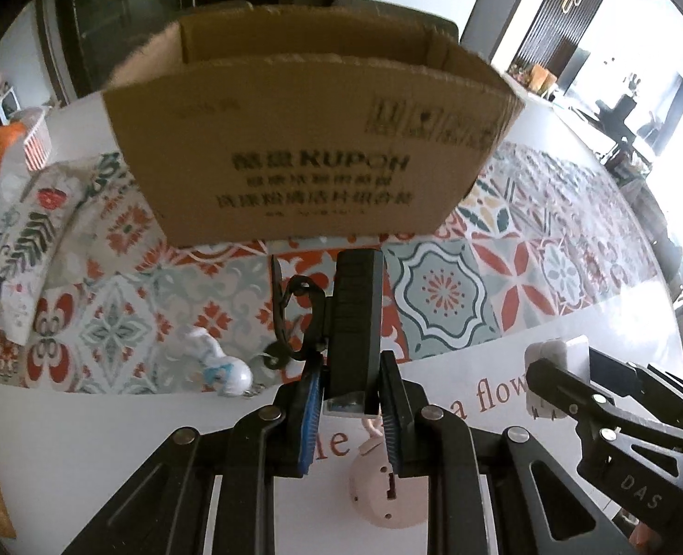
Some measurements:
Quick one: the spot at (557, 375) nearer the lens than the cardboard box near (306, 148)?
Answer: yes
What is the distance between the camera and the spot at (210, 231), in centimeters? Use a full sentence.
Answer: The distance between the lens and the spot at (210, 231) is 20 centimeters.
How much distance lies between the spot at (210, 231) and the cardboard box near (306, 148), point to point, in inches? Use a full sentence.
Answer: The cardboard box near (306, 148) lies at a distance from the spot at (210, 231) of about 4 inches.
